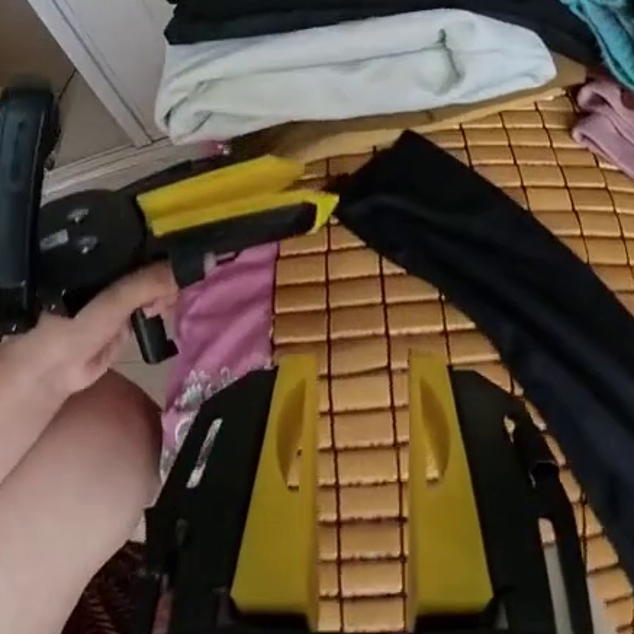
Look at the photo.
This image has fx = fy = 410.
Prompt: Depth of the spot at (x=493, y=533) from the viewer? In meters, please. Format: JSON
Response: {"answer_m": 0.062}

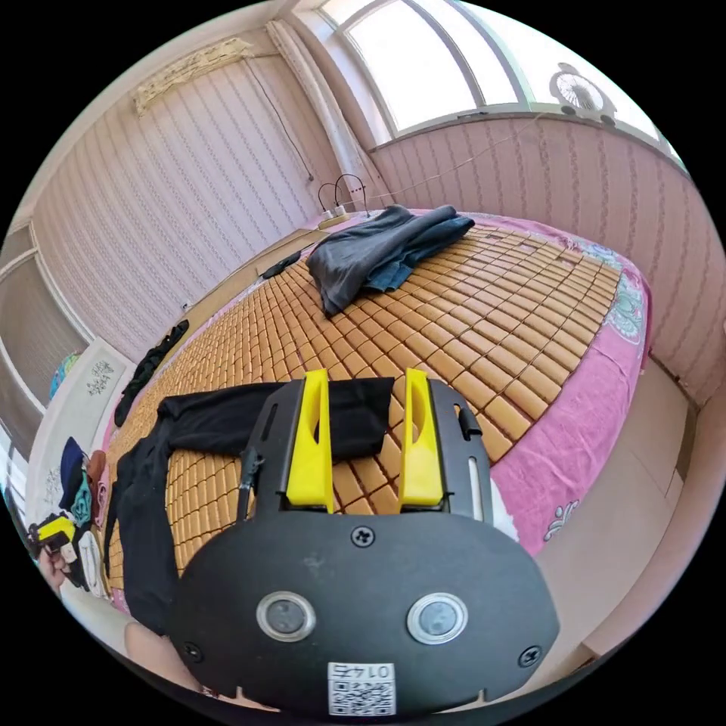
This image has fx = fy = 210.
Prompt: Depth of the spot at (x=314, y=488) from the viewer? In meters, please. Format: JSON
Response: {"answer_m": 0.061}

